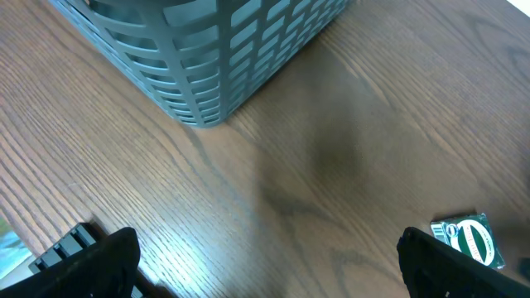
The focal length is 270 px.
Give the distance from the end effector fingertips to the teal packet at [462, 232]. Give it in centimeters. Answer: 34.1 centimeters.
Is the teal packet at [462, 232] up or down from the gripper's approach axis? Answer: Down.
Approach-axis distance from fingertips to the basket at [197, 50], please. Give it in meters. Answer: 0.097 meters.
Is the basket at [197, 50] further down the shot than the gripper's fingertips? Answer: No.
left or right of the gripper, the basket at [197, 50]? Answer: Left.
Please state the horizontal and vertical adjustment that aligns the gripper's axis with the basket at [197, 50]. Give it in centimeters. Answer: Left by 4.1 centimeters and up by 5.5 centimeters.
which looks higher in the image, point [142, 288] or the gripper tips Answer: The gripper tips.
